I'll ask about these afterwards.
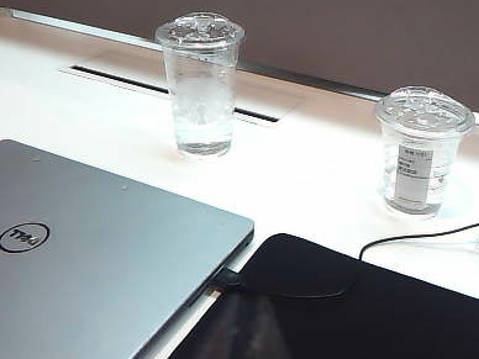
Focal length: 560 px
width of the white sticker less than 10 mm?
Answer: no
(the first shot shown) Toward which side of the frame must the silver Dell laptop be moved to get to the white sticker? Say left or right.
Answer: right
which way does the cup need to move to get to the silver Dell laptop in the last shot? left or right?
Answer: left
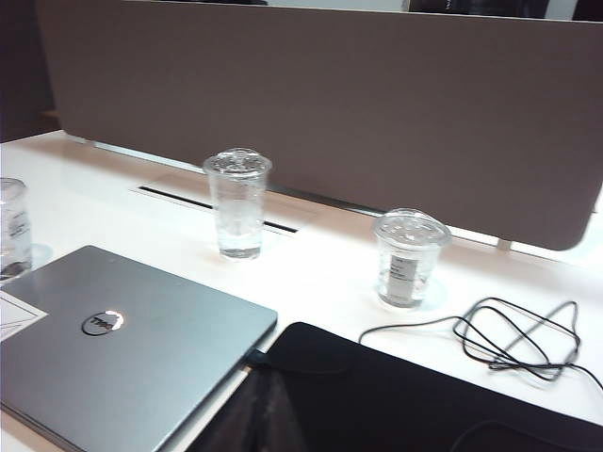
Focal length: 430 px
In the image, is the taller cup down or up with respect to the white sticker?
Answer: up
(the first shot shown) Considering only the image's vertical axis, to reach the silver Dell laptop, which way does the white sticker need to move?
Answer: down
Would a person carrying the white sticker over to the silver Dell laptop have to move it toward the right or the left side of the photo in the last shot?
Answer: left
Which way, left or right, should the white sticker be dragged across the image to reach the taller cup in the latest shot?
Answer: left
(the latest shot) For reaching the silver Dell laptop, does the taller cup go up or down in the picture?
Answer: down
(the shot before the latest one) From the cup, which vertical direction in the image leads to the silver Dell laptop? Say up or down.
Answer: down
